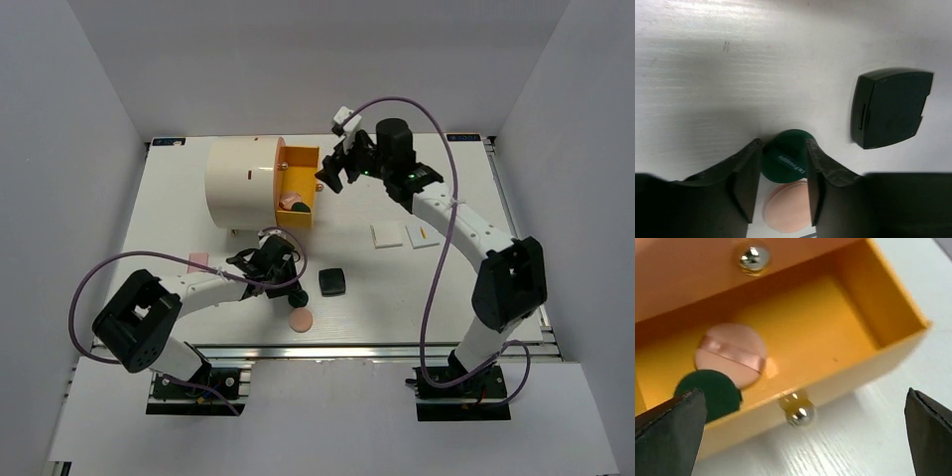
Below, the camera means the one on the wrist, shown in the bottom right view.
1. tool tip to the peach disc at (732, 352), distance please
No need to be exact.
About 0.18 m straight-line.
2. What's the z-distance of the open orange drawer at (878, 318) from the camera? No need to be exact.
Close to 0.33 m.
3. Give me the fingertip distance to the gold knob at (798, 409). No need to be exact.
Distance is 0.12 m.
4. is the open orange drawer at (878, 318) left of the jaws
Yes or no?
no
